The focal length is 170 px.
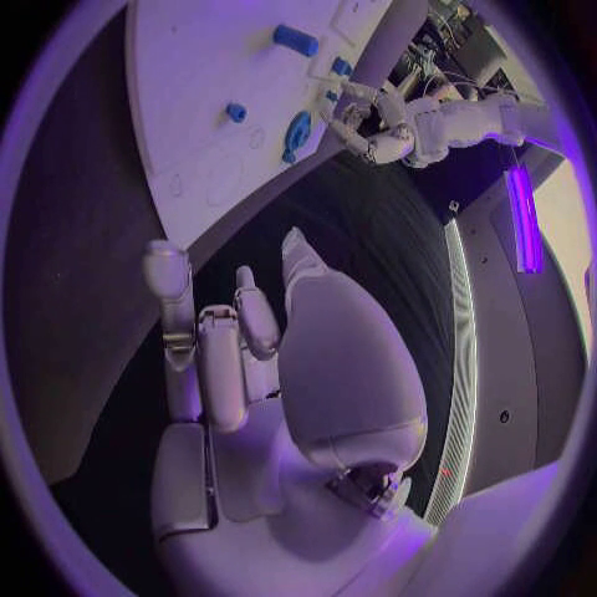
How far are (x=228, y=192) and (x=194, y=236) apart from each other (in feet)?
0.224

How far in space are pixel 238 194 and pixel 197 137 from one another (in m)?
0.125

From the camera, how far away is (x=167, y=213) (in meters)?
0.132

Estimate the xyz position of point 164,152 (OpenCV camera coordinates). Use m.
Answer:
(-0.101, -0.092, 0.088)

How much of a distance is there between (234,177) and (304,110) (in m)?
0.149

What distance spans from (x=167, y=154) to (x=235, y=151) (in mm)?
91

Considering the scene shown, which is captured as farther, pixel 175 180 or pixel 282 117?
pixel 282 117

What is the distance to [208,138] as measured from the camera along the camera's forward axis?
11.8 centimetres

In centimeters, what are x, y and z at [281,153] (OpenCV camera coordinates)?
(-2.2, -20.5, 25.5)

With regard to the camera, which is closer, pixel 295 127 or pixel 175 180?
pixel 175 180

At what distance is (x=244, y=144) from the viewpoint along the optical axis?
6.58 inches

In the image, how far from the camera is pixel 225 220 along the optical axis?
0.261 m

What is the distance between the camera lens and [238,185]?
8.53 inches

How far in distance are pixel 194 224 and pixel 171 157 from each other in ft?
0.306

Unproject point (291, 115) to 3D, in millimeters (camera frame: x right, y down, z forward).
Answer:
(-3, -219, 193)

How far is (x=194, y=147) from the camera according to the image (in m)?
0.112

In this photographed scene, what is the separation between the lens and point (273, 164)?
25.8 cm

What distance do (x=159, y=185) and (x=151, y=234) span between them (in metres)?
0.051

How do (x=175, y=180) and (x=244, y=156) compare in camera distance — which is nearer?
(x=175, y=180)

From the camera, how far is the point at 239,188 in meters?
0.224

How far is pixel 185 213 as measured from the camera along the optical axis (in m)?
0.159
